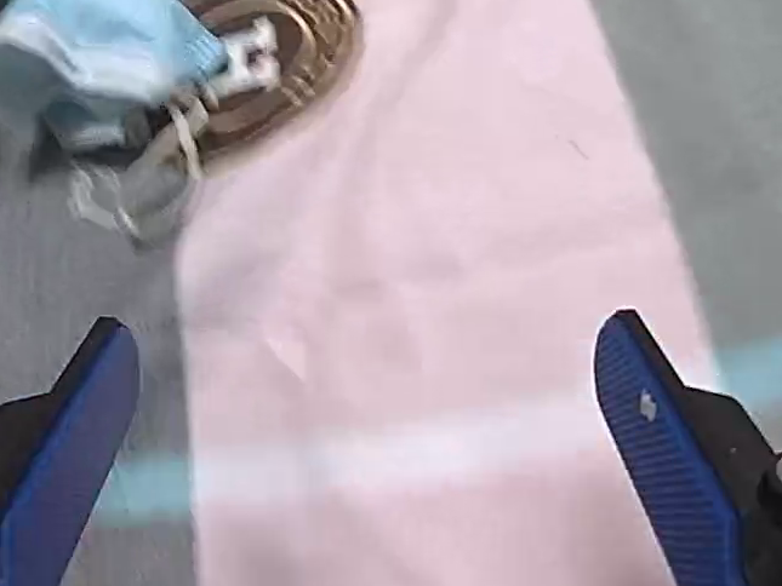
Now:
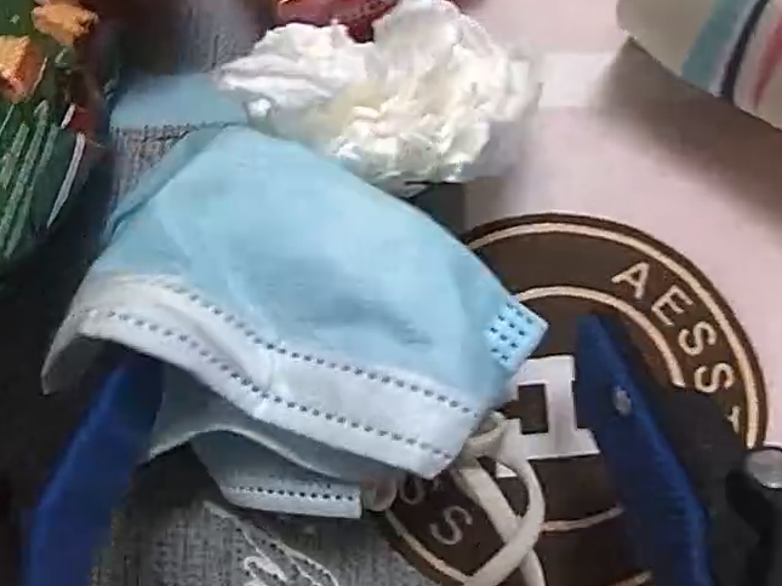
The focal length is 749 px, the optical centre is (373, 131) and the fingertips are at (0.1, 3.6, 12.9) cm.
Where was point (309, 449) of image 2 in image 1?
[100, 102]
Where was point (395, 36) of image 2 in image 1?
out of view
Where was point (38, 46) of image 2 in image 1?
out of view
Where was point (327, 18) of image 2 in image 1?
out of view
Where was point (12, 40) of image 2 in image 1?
out of view
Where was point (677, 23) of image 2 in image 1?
out of view
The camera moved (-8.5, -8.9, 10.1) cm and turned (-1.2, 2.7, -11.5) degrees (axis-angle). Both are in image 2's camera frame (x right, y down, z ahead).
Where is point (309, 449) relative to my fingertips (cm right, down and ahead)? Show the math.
In image 1: (100, 102)
Lens distortion: too large to triangulate
Estimated depth ≈ 11.2 cm
Right of the camera ≈ -1.0 cm
Down from the camera ≈ 5.1 cm
From the fingertips = (right, down, depth) - fingertips = (-1.0, 5.1, 11.2) - (0.1, 3.6, 12.9) = (-1.1, 1.5, -1.7) cm
Between the fingers? yes
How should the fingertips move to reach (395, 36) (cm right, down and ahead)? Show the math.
In image 1: out of view, so can't triangulate
Estimated depth ≈ 13.6 cm
Right of the camera = (x - centre x) · depth / focal length = (395 - 373) · 13.6 / 749 = 0.4 cm
Down from the camera = (y - centre y) · depth / focal length = (36 - 131) · 13.6 / 749 = -1.7 cm
From the fingertips = (right, down, depth) - fingertips = (0.4, -1.7, 13.6) - (0.1, 3.6, 12.9) = (0.3, -5.3, 0.7) cm
Between the fingers? no
